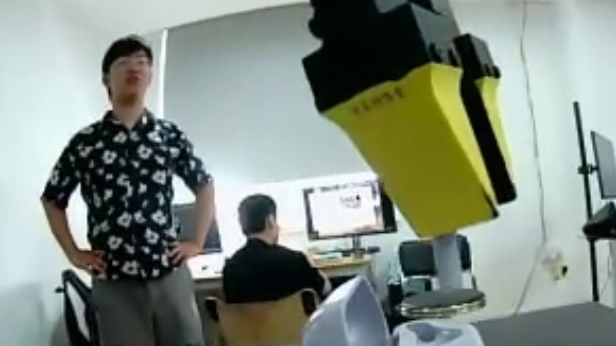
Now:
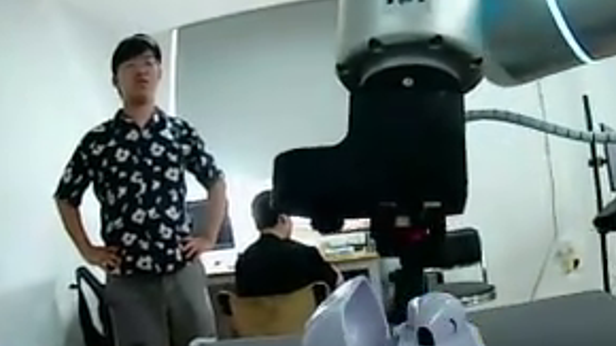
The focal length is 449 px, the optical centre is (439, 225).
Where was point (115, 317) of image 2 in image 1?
[101, 322]
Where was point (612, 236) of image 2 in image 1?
[601, 244]
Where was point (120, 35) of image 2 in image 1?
[112, 35]
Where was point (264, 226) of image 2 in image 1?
[251, 230]
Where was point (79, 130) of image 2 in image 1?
[67, 131]
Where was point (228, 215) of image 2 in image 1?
[215, 219]
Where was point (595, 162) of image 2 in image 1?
[585, 169]
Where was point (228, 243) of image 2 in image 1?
[215, 247]
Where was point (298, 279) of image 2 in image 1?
[286, 285]
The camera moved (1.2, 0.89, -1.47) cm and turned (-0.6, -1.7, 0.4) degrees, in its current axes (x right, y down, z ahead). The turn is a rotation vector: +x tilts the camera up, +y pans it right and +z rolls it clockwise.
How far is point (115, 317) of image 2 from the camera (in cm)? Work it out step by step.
In image 1: (101, 322)
Lens distortion: too large to triangulate
Depth by eye ≈ 111.9 cm
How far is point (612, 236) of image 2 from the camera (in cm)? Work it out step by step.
In image 1: (601, 244)
Lens distortion: too large to triangulate
Depth by eye ≈ 278.8 cm
